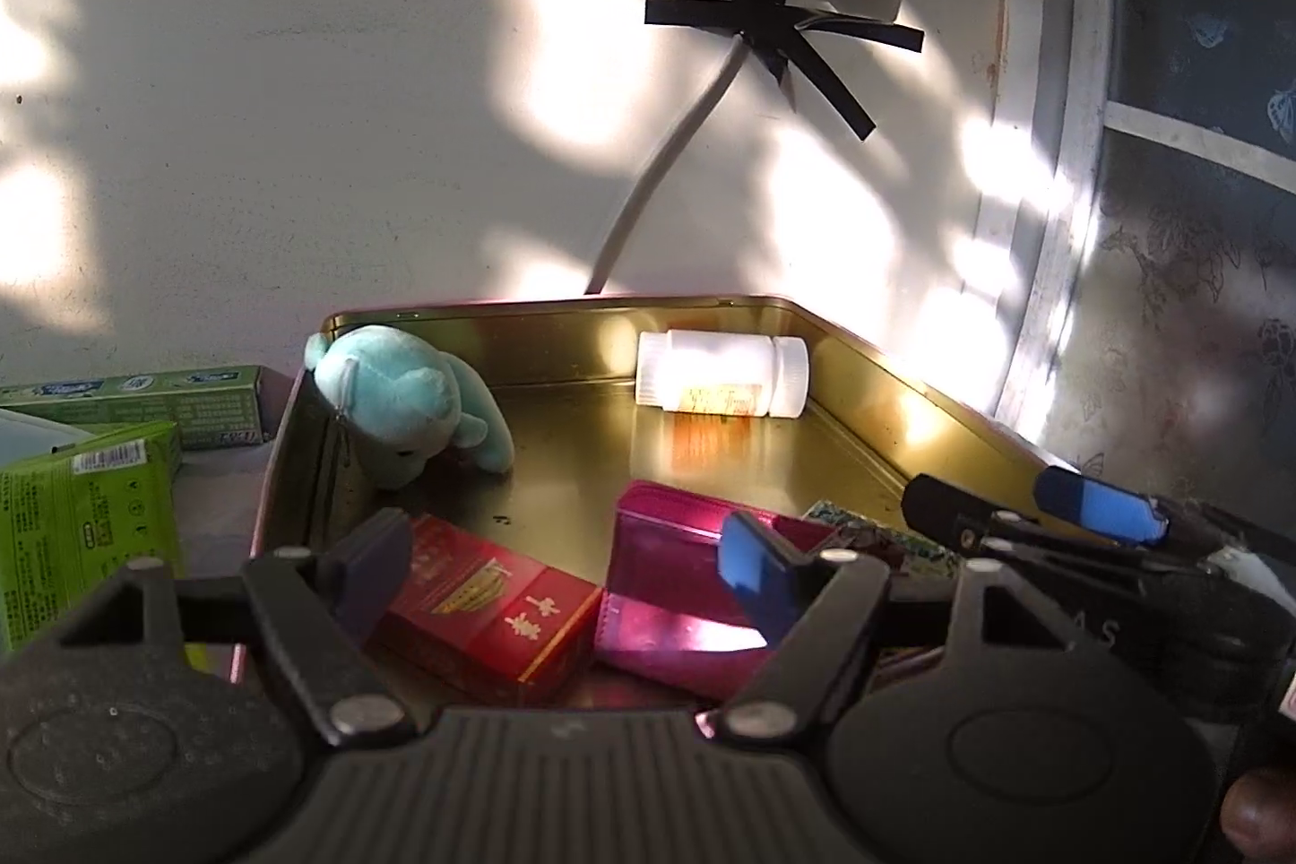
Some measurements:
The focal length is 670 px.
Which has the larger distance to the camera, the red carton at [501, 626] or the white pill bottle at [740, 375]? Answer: That would be the white pill bottle.
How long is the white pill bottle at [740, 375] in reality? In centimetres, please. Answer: Roughly 10.6 cm.
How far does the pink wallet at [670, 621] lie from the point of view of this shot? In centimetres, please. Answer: Somewhere near 21.0 cm.
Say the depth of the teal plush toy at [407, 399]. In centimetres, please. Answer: The teal plush toy at [407, 399] sits about 27.7 cm away.
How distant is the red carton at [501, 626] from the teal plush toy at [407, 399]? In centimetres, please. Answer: Somewhere around 10.7 cm.
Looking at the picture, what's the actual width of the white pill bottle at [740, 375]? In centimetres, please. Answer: 5.0 cm or so.
